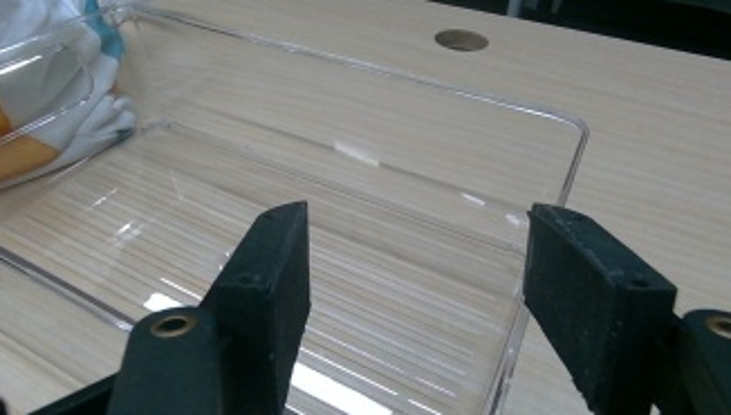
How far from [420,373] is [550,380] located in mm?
52

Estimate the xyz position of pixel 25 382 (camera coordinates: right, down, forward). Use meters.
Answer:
(-0.129, 0.067, 0.187)

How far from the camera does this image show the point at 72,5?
0.28 metres

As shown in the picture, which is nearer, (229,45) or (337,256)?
(337,256)

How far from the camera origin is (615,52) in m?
0.43

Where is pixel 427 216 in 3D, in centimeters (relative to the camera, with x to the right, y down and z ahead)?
(3.4, 0.5, 26.3)

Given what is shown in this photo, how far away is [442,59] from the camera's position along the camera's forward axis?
0.41 m

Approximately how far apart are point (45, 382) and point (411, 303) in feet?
0.48

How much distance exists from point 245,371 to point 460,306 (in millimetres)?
158

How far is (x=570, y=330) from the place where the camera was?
0.08m

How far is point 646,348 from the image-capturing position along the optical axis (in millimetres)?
71

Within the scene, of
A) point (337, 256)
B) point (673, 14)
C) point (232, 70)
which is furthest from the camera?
point (673, 14)

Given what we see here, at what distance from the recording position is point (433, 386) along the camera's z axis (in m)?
0.19

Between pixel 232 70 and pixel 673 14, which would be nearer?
pixel 232 70

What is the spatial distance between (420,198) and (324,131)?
8.8 centimetres

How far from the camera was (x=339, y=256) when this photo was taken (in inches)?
9.41

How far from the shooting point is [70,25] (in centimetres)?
26.1

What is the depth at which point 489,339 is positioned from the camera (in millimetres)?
205

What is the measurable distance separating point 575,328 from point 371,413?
118 millimetres

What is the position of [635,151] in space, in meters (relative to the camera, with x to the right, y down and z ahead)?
(0.177, -0.037, 0.315)

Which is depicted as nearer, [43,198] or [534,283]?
[534,283]

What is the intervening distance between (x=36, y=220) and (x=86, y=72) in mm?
92

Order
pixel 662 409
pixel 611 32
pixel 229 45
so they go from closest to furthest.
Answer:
pixel 662 409, pixel 229 45, pixel 611 32
